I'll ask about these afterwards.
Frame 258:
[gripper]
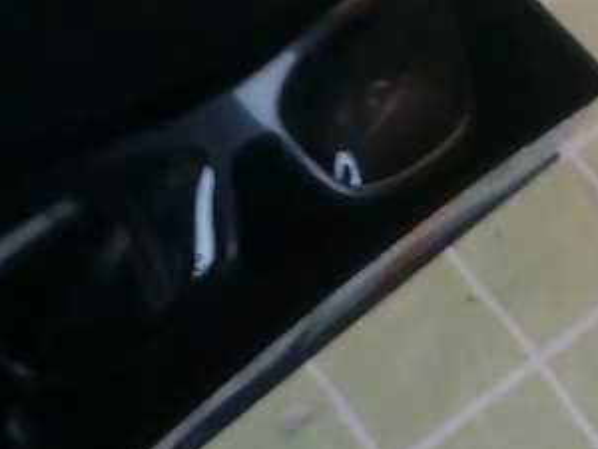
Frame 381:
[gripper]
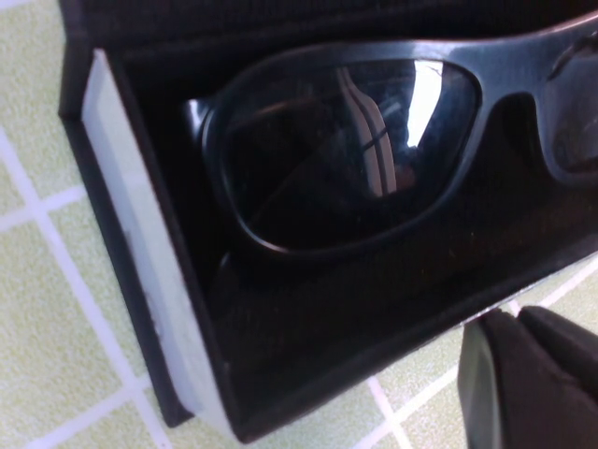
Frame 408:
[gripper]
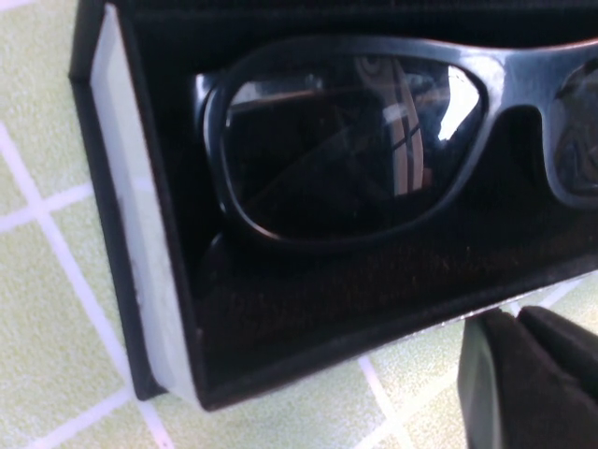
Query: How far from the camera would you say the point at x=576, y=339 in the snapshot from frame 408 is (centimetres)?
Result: Approximately 9.7 centimetres.
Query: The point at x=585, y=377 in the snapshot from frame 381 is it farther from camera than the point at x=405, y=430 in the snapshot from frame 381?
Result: No.
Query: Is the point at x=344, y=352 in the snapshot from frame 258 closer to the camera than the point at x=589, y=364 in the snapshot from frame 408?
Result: No.
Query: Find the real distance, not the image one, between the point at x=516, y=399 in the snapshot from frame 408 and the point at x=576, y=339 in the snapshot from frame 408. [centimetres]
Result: Approximately 2.6 centimetres.
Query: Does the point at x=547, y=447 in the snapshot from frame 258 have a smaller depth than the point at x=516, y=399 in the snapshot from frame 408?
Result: No.
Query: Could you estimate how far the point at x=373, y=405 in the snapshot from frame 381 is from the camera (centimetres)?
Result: Approximately 12.2 centimetres.
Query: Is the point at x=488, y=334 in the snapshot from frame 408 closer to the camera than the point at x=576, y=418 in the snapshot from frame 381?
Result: No.
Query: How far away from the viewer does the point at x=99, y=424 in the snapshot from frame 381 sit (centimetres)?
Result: Approximately 9.7 centimetres.
